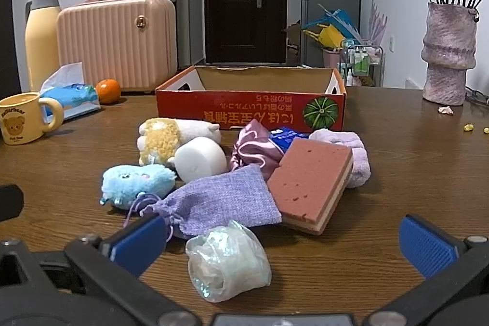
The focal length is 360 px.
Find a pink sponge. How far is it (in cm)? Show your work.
Pixel: (312, 187)
Opposite edges: (277, 168), (341, 197)
Size in pixels = √((341 - 277)² + (197 - 168)²) = 70 px
True size ≈ 7.5 cm
Distance from the camera = focal length · true size / size in pixels = 360 · 7.5 / 70 = 38.6 cm
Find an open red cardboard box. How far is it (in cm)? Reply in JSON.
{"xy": [252, 107], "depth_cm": 60.1}
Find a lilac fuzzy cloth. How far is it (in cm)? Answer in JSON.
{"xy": [361, 169], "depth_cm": 42.0}
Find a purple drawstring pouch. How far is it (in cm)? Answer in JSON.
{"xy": [225, 201], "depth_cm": 33.2}
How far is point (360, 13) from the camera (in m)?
3.19
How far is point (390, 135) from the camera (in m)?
0.62
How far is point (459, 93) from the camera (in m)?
0.79
